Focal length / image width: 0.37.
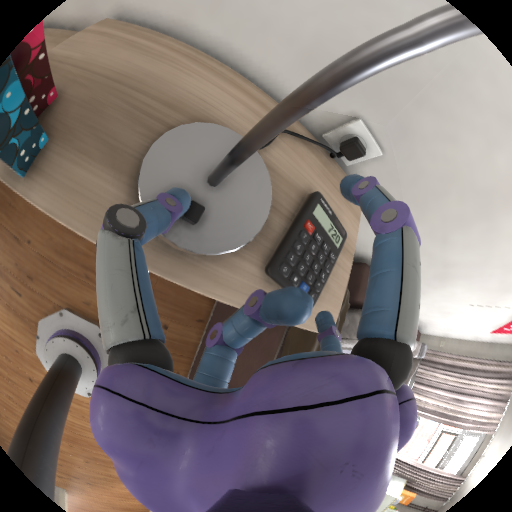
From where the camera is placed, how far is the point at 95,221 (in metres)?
0.127

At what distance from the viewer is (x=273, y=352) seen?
0.565m

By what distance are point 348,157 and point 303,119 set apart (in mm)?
105

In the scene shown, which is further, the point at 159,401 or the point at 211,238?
the point at 211,238

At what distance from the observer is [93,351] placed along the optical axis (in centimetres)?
61.8

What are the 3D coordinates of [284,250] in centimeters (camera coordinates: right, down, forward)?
(3.4, -0.6, 22.5)

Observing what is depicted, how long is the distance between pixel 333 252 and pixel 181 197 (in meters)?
0.230

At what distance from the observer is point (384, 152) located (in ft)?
0.849

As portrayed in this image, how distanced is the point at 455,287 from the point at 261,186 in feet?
3.216

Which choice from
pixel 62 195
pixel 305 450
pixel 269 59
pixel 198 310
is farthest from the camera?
pixel 198 310

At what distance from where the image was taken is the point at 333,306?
1.001 ft

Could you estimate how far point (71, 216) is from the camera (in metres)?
0.113

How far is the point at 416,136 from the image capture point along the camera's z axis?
0.191m

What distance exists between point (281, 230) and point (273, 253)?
33 millimetres

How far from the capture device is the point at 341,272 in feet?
1.041

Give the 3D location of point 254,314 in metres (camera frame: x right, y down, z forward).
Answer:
(-0.001, 0.035, 0.112)

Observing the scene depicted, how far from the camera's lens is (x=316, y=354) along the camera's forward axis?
0.035 meters

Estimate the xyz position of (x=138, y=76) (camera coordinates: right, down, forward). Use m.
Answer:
(-0.144, -0.220, 0.128)

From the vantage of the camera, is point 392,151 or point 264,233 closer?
point 264,233

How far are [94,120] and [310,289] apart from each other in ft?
1.100

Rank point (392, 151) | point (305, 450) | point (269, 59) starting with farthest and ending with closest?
point (392, 151) → point (269, 59) → point (305, 450)

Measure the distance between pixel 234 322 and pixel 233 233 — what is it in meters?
0.088

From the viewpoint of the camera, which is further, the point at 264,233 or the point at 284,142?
the point at 284,142
